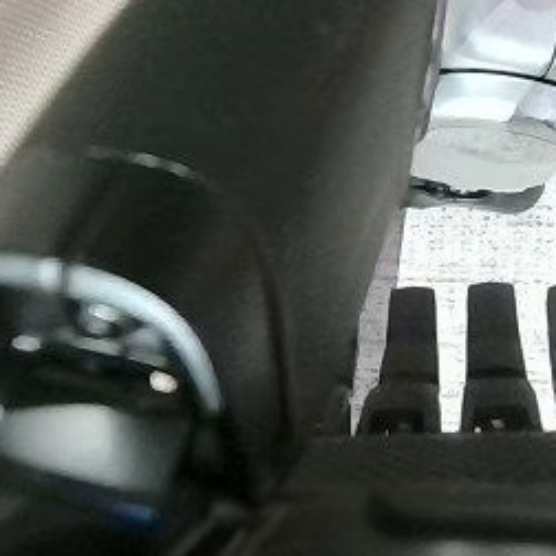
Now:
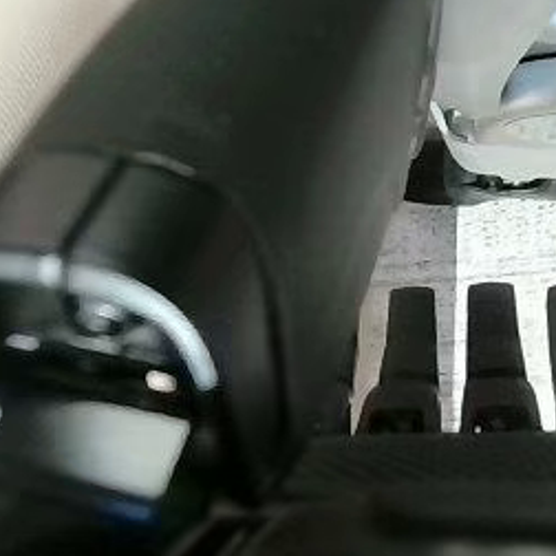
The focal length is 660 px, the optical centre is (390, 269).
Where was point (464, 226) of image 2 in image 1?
[411, 228]
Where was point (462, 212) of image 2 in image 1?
[410, 214]
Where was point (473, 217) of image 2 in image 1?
[420, 220]
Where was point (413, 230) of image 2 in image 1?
hidden
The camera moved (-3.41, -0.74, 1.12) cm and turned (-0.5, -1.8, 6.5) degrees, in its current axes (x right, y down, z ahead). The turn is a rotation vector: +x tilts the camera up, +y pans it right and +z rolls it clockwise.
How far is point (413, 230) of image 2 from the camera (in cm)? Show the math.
Same point in image 1: hidden, so can't triangulate
Depth by eye ≈ 67.2 cm
